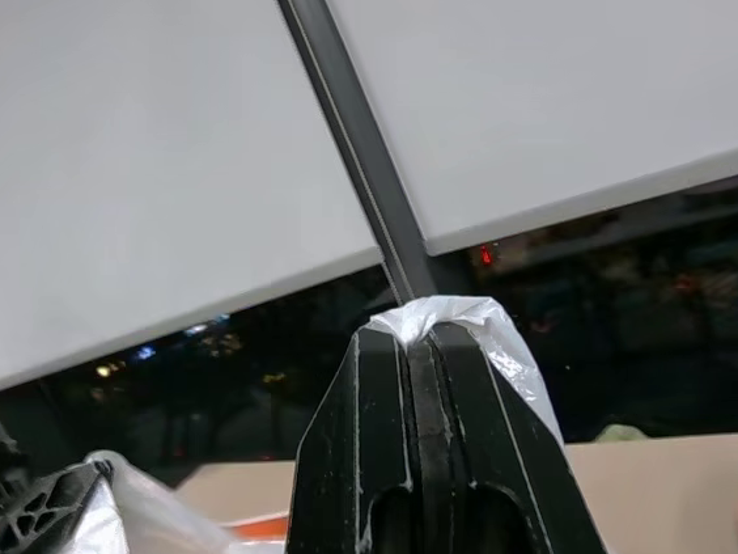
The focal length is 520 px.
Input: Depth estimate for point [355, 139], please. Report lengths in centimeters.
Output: Roughly 78.9 cm
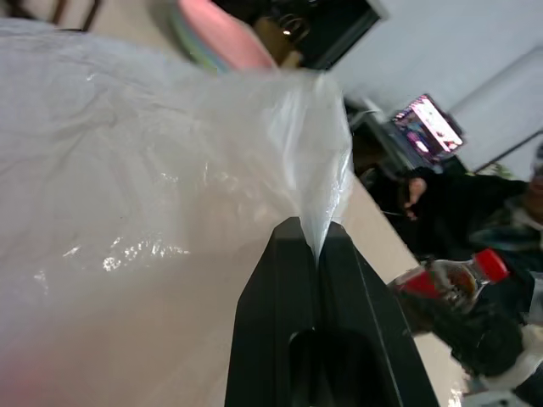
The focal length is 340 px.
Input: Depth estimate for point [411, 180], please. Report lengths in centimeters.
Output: Roughly 93.7 cm
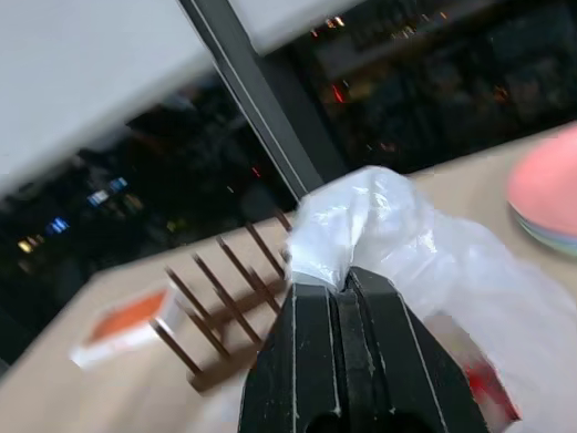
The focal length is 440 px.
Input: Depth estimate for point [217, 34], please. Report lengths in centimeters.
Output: Roughly 74.2 cm
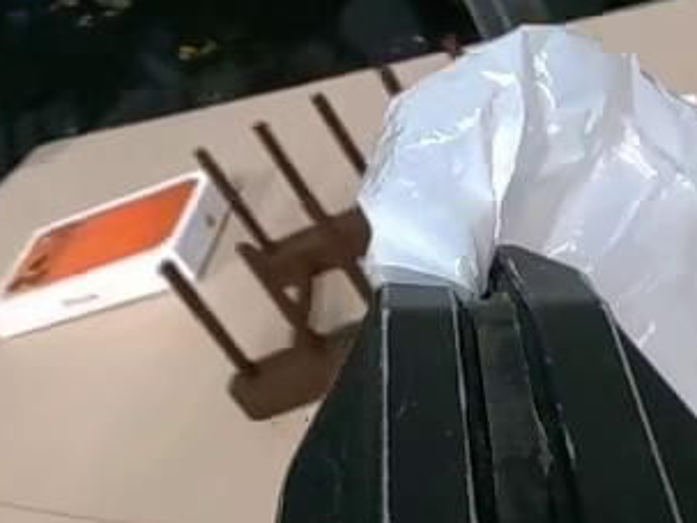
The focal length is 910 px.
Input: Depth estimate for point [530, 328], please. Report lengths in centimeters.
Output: Roughly 7.9 cm
